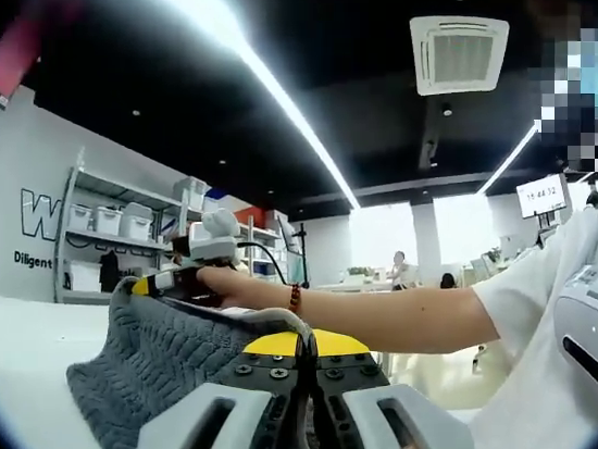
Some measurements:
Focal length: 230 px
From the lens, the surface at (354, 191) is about 205.1 inches away.
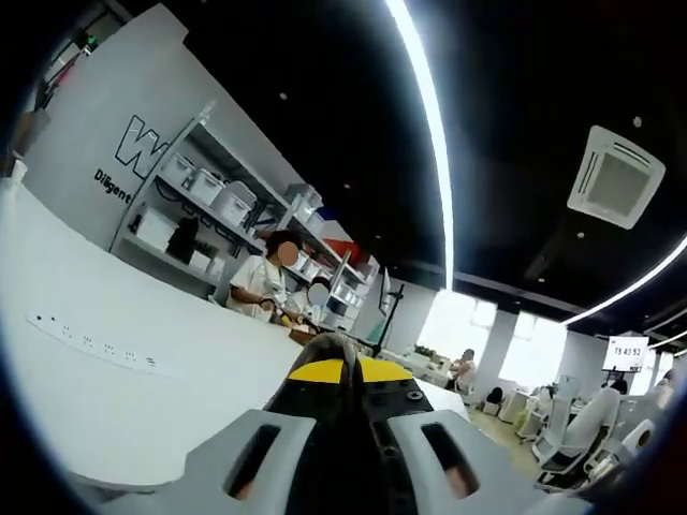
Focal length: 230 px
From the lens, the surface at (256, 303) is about 50.8 inches away.
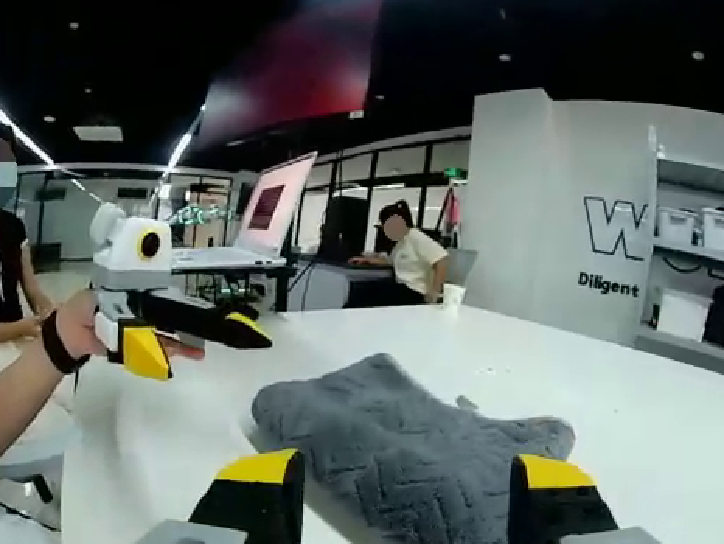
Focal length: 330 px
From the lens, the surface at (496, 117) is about 103.7 inches away.
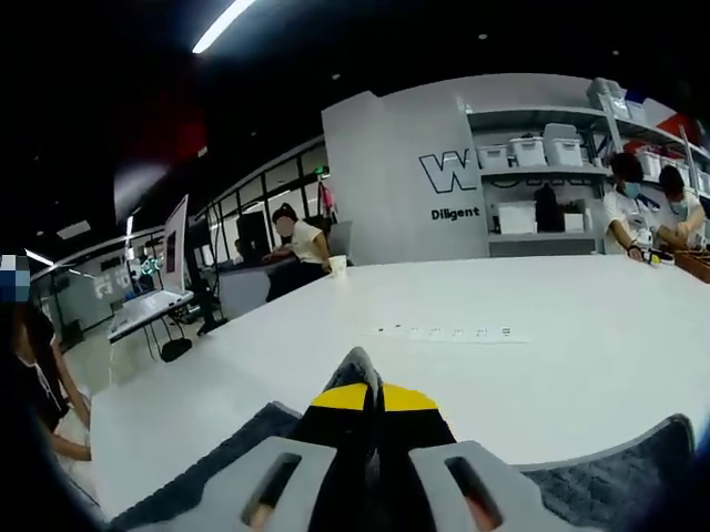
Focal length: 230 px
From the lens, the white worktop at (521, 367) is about 9.4 inches away.
